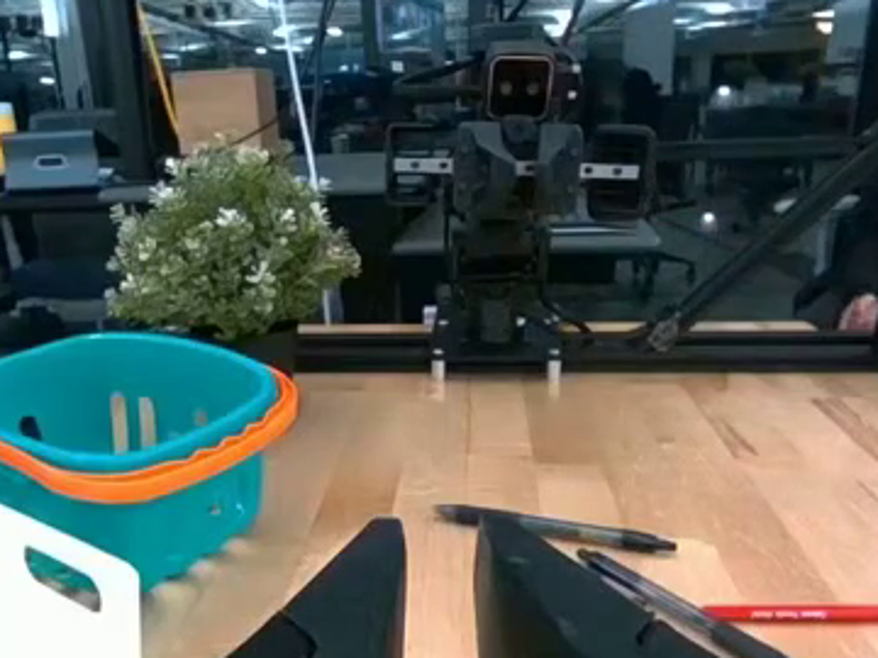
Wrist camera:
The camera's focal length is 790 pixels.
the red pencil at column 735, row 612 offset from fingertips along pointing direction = 23 centimetres.
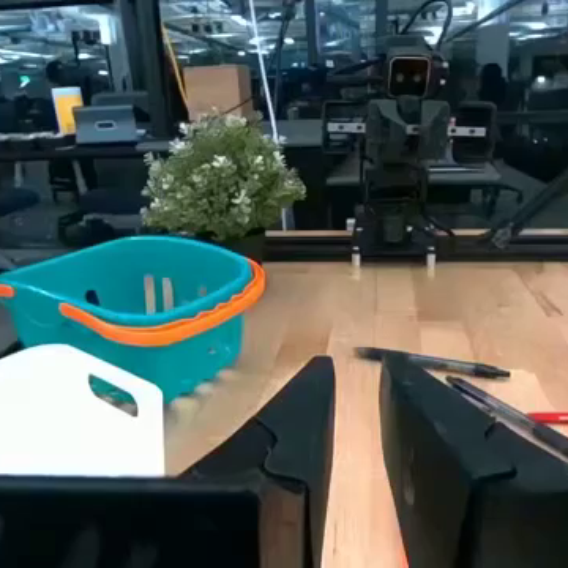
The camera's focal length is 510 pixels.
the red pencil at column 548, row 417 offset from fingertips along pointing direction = 23 centimetres.
